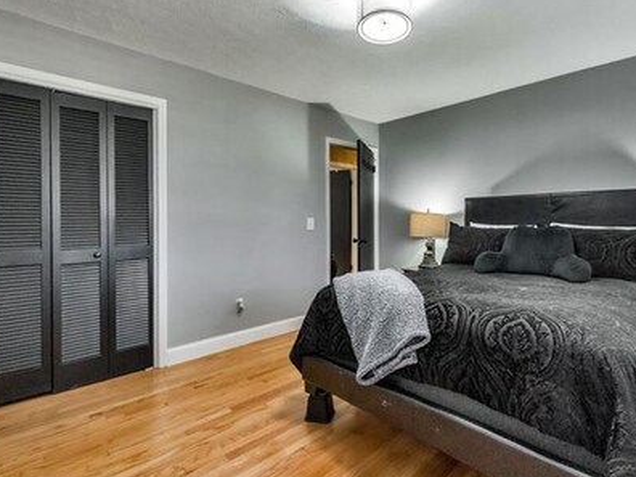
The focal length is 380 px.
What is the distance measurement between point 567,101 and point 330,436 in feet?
10.4

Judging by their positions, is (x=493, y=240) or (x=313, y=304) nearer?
(x=313, y=304)

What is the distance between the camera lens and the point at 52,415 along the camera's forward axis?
244 cm

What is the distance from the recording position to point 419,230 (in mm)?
3899

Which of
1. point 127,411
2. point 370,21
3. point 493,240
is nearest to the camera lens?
point 370,21

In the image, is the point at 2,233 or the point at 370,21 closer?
the point at 370,21

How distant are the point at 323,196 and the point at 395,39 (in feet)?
7.07

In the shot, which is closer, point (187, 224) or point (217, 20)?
point (217, 20)

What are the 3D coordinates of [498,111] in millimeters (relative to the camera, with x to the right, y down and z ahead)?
(1780, -1236, 3490)

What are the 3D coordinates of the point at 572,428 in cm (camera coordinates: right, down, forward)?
(79, 58, 109)

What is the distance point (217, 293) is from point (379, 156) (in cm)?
260

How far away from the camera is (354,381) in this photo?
6.11 feet

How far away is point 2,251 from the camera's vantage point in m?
2.56

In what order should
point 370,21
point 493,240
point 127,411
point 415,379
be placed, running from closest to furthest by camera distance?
point 415,379, point 370,21, point 127,411, point 493,240

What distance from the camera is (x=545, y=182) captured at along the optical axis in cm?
315

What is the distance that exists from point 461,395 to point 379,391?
0.41 meters

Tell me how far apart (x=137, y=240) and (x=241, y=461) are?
1.87 metres

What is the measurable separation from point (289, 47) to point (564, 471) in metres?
2.84

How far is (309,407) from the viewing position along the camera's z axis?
2.16 metres

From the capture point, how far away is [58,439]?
2171 millimetres

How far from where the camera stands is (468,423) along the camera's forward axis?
1387 millimetres

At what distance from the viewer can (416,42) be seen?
2.59 m

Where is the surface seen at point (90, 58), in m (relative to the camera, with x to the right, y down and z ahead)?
(-1.50, -1.22, 2.79)
